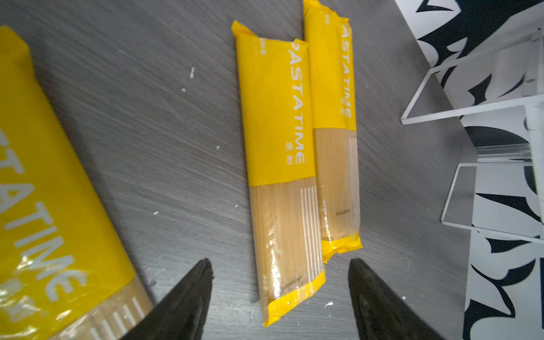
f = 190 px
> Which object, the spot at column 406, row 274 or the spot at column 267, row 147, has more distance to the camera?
the spot at column 406, row 274
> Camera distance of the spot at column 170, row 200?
0.162 meters
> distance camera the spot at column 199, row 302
0.082 meters
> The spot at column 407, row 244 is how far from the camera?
0.380 meters
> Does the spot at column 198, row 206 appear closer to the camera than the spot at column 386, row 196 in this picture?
yep
